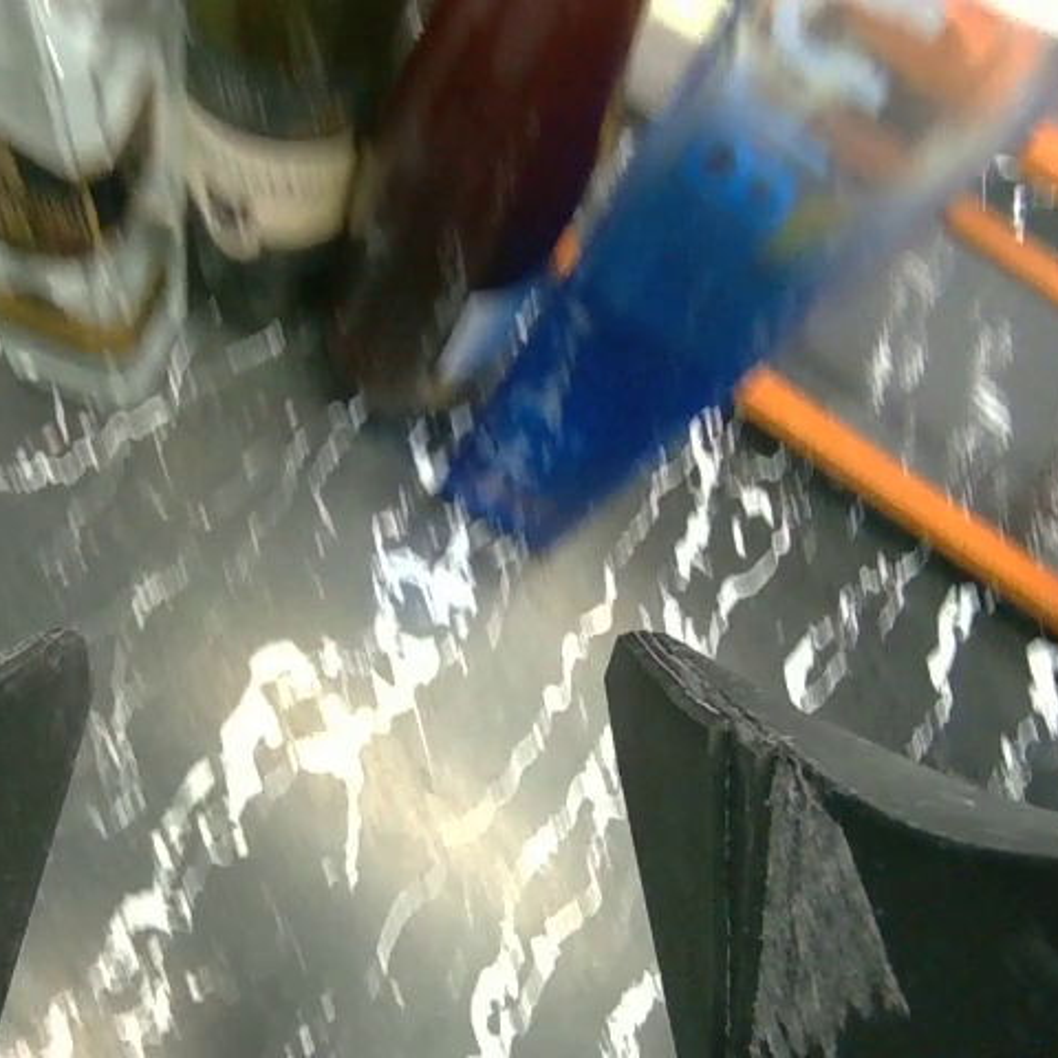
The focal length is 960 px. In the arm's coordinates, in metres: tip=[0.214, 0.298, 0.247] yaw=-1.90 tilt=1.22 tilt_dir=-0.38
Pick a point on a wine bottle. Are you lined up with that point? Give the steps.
Wine bottle: at (479, 155)
Going straight down, the gripper lands at: (282, 789)
Offset right in the picture ≈ 0.044 m
Offset up in the picture ≈ 0.164 m
Picture right, in the arm's axes = (cos(yaw), sin(yaw)) = (cos(-1.90), sin(-1.90)) = (-0.323, -0.946)
Picture up, in the arm's axes = (-sin(yaw), cos(yaw)) = (0.946, -0.323)
Move = offset right * picture right + offset up * picture up = 0.044 * (-0.323, -0.946) + 0.164 * (0.946, -0.323) = (0.141, -0.095) m
Target = tip + move = (0.214, 0.298) + (0.141, -0.095) = (0.355, 0.203) m
Distance to move = sqrt(0.141^2 + (-0.095)^2) = 0.170 m
Lined up (within 0.02 m)? 0.170 >= 0.02, so no
